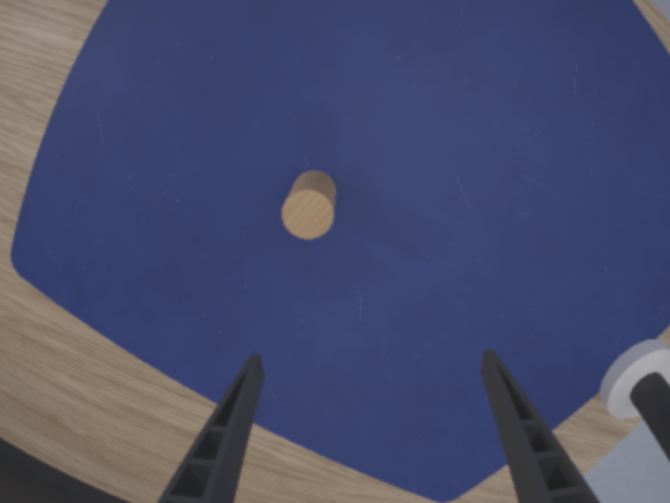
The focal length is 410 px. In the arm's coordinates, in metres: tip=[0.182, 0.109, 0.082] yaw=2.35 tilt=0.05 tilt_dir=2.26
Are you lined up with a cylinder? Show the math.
Cylinder: pixel (309, 206)
Where the gripper would land: (357, 200)
Error right in the image ≈ -0.025 m
Error up in the image ≈ 0.012 m
Image right, in the arm's axes = (cos(yaw), sin(yaw)) = (cos(2.35), sin(2.35)) = (-0.703, 0.711)
Image up, in the arm's axes = (-sin(yaw), cos(yaw)) = (-0.711, -0.703)
Move = error right × image right + error up × image up = -0.025 × (-0.703, 0.711) + 0.012 × (-0.711, -0.703) = (0.009, -0.026) m
New position = tip + move = (0.182, 0.109) + (0.009, -0.026) = (0.191, 0.083) m
Length of the move = √(0.009² + (-0.026)²) = 0.028 m
Lined up (within 0.02 m)? 0.028 ≥ 0.02, so no
